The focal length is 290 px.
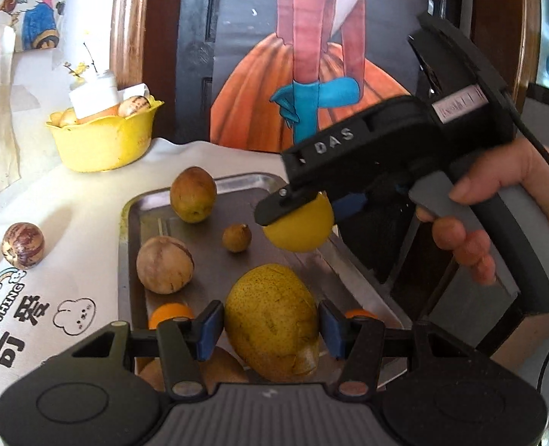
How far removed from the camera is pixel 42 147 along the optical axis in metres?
0.36

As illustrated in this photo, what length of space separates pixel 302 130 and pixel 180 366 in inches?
30.40

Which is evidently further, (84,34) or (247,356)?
(84,34)

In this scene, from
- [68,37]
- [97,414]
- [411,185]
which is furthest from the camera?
[68,37]

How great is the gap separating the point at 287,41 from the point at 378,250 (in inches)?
31.36

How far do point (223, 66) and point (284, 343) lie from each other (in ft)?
2.35

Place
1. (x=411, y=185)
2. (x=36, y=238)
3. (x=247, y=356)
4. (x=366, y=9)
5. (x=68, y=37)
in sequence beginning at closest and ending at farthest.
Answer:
1. (x=247, y=356)
2. (x=411, y=185)
3. (x=36, y=238)
4. (x=68, y=37)
5. (x=366, y=9)

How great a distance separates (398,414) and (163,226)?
288 millimetres

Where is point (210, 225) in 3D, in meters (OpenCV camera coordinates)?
(-0.069, 0.003, 0.297)

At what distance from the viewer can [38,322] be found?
6.28 inches

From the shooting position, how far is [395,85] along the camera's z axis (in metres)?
0.71

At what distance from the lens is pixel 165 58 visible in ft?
1.81

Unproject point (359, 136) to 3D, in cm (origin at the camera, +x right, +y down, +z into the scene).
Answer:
(4.2, -4.2, 13.0)

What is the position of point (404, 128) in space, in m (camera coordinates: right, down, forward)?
(0.063, -0.046, 0.121)

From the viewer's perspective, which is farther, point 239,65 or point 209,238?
point 239,65

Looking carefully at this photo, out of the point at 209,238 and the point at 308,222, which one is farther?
the point at 209,238

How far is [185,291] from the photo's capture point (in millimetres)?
219

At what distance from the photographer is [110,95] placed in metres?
0.35

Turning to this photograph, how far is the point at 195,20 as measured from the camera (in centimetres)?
56.7

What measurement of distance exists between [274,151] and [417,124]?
701 mm

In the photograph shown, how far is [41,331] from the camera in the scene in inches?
6.05

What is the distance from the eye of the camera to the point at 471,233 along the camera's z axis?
0.13 meters

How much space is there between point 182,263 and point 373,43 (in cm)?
76.8
